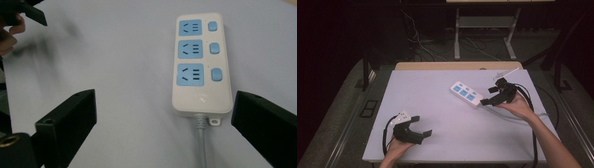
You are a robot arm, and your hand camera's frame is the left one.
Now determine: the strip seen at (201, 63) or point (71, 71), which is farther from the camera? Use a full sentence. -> Given the strip seen at (201, 63) and point (71, 71), the farther one from the lens is point (71, 71).
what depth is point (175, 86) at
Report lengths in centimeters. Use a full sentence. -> Relative to the camera, point (175, 86) sits at a depth of 20cm.
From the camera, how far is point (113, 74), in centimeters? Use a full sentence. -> Relative to the camera, point (113, 74) sits at a depth of 26cm.
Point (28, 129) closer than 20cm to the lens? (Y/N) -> N
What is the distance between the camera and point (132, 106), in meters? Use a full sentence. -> The distance from the camera to point (132, 106) is 0.23m.
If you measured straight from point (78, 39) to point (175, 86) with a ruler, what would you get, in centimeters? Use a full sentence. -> Going straight from point (78, 39) to point (175, 86) covers 25cm.
